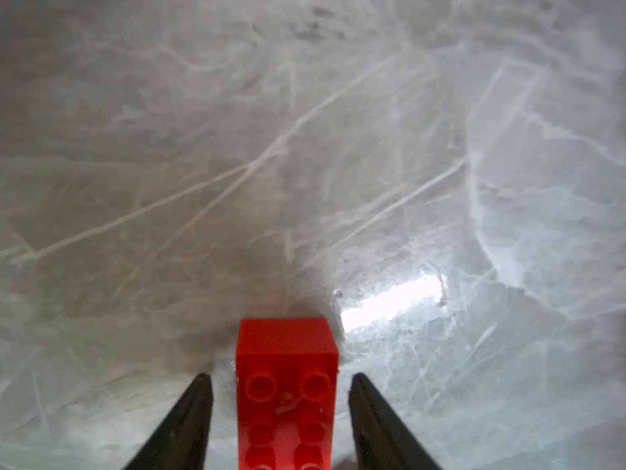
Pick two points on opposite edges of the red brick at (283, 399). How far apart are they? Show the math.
Actual size ~ 3.1 cm
Opposite edges: (236, 399), (335, 399)
Size in the image = 335 - 236 = 99 px
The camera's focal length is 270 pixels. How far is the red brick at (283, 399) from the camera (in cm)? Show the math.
Distance = focal length * actual size / size in the image = 270 * 3.1 / 99 = 8.5 cm
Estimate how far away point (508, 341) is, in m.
0.108
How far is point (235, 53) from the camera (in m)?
0.080
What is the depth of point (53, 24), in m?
0.076
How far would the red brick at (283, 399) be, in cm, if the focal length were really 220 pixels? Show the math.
Distance = focal length * actual size / size in the image = 220 * 3.1 / 99 = 6.9 cm
